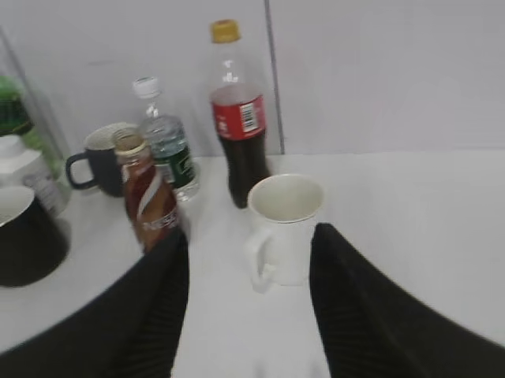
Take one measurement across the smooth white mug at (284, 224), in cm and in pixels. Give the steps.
Real size: about 11.9 cm
Opposite edges: (281, 285), (287, 174)
Apparent size = sqrt((287 - 281)^2 + (285 - 174)^2) = 111 px
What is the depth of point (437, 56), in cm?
49.1
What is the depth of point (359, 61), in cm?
51.1
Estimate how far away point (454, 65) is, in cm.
49.5
